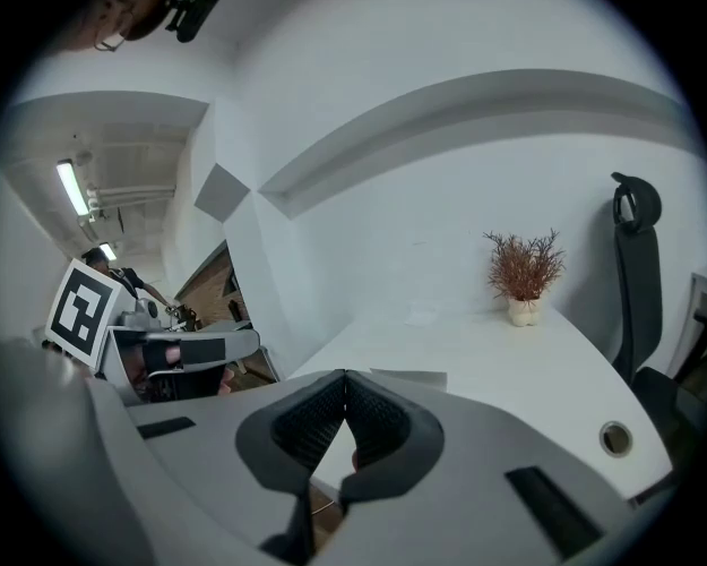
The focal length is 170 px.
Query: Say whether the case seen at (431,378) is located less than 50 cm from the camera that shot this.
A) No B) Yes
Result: B
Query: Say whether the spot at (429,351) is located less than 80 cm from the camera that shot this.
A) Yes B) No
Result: A
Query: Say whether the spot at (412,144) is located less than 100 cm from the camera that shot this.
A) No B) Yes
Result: B
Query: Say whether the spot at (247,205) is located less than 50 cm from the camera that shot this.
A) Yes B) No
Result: B
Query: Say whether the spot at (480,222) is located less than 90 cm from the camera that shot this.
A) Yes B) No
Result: A
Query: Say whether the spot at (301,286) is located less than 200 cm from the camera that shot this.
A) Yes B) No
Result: A
